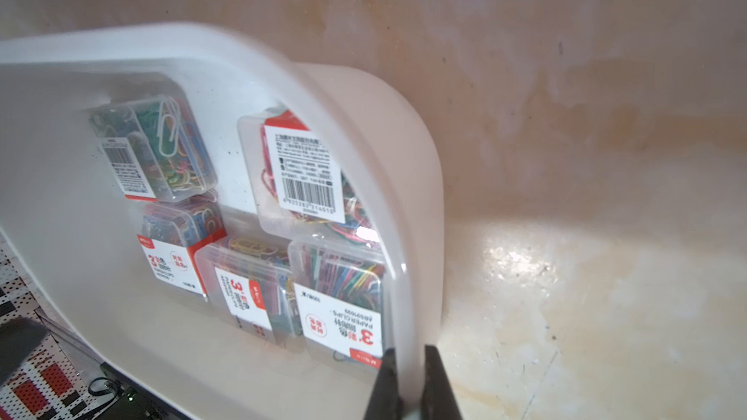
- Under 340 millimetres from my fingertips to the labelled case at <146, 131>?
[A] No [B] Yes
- [B] Yes
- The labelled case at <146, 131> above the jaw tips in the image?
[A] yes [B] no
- [A] yes
